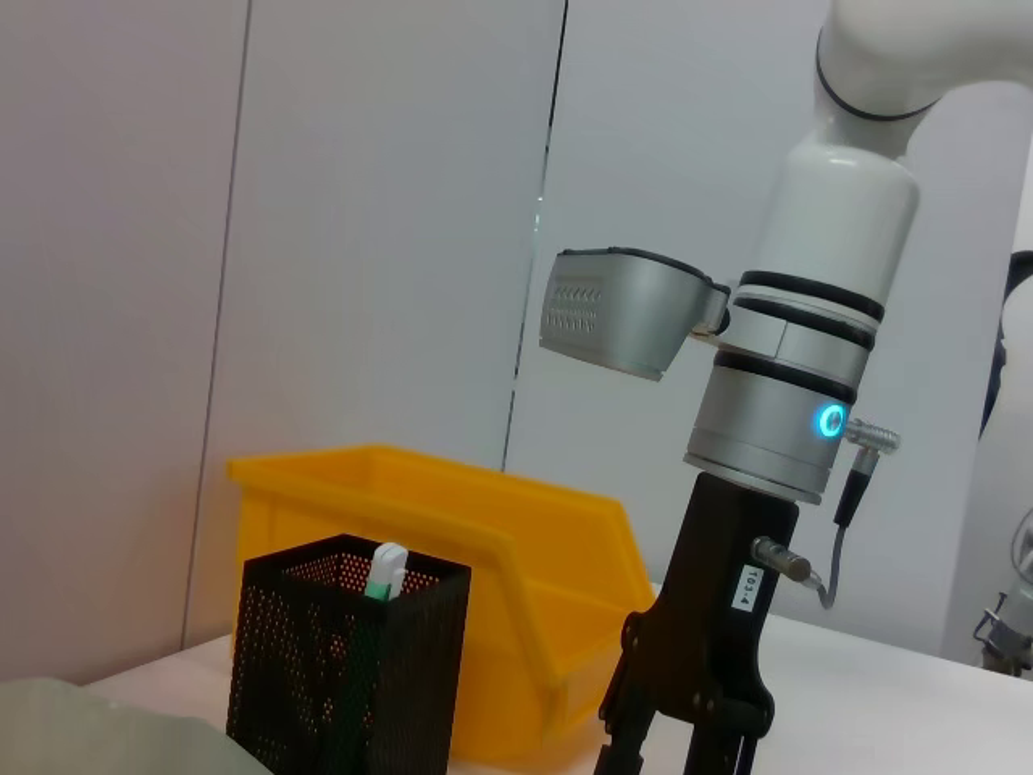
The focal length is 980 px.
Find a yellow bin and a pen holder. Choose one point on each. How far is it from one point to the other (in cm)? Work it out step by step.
Yellow bin: at (551, 552), depth ≈ 60.0 cm
Pen holder: at (346, 677), depth ≈ 38.7 cm
Difference across the image ≈ 9.1 cm
Depth difference = 60.0 − 38.7 = 21.3 cm
Straight-line distance = √(difference across the image² + depth difference²) = √(9.1² + 21.3²) = 23.2 cm
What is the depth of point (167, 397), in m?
0.557
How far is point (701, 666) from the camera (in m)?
0.349
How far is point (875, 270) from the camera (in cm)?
34.3
